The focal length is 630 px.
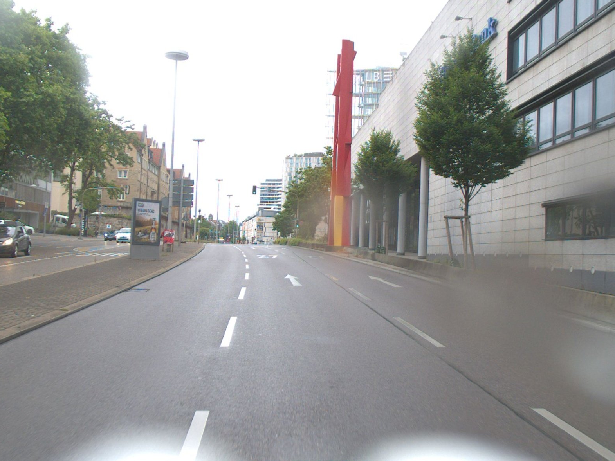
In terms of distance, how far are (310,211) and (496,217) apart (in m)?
49.0

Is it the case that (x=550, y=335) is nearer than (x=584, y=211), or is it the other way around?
(x=550, y=335)

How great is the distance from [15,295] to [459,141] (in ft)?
46.3

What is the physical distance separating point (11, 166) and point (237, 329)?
47.2 meters

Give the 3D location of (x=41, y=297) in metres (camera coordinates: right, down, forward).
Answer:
(-5.33, 1.27, 12.63)

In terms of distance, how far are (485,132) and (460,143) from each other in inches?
106

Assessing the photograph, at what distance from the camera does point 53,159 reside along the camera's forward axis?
183ft

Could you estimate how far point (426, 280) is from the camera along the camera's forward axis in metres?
21.0

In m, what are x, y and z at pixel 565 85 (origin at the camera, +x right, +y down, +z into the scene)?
(9.64, -5.18, 23.70)

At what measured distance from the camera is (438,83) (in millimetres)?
21967

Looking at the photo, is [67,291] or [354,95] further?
[354,95]

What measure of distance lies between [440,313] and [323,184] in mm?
53023

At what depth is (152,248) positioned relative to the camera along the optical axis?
28421 mm

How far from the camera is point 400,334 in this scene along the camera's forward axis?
9672 mm

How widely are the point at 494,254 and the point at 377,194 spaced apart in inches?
354

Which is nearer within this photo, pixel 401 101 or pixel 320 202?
pixel 401 101

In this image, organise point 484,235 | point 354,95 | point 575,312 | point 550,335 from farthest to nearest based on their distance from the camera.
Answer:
point 354,95
point 484,235
point 575,312
point 550,335

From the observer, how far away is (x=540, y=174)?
2556cm

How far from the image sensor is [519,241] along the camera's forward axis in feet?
90.3

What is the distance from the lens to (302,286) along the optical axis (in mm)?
18252

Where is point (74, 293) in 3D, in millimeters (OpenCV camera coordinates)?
(-5129, 1324, 13920)

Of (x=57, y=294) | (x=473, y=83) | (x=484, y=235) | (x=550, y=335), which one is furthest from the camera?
(x=484, y=235)

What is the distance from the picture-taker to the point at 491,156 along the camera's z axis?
68.6 ft
